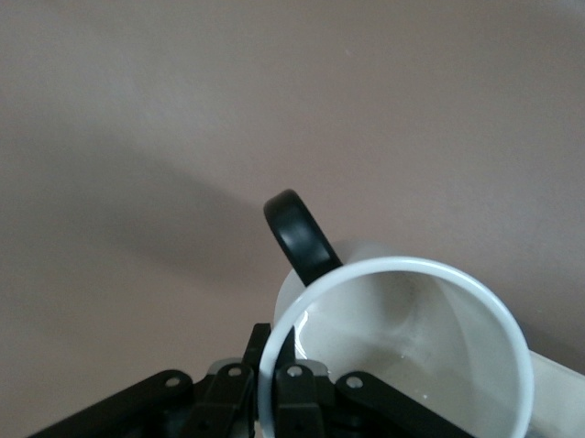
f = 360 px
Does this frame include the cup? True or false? true
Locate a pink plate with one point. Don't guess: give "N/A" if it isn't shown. N/A
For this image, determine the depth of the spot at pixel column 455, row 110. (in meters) 0.36
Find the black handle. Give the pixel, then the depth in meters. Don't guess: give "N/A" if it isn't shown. column 297, row 233, 0.13 m
